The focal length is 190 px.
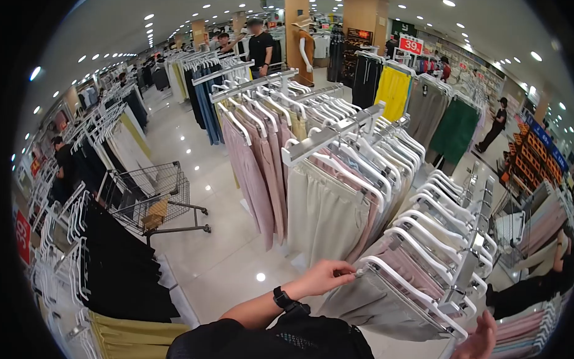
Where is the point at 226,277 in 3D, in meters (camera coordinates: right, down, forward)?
(-0.607, 0.940, 1.612)

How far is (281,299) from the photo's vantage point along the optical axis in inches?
15.02

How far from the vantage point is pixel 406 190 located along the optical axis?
31.37 inches

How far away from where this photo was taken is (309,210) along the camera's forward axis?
72.8 cm

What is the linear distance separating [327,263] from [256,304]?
19.5 centimetres

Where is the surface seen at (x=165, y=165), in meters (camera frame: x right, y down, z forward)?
(-1.060, -0.130, 1.409)

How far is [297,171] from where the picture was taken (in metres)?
0.629

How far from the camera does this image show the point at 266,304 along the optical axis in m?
0.367

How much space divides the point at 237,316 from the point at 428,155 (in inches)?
88.66

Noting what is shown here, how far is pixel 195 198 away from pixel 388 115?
2.332 m

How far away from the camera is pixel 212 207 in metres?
1.928

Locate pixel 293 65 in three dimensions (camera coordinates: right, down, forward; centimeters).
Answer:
(6.6, -180.4, 261.6)

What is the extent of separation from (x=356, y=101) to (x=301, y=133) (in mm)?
1678

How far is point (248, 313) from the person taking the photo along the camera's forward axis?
0.345m

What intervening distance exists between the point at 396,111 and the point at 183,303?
275.9 cm

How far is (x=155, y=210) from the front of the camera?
120.0 centimetres

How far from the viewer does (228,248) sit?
1.719 m

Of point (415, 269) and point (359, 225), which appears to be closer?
point (415, 269)

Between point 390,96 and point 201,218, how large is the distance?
7.607 ft
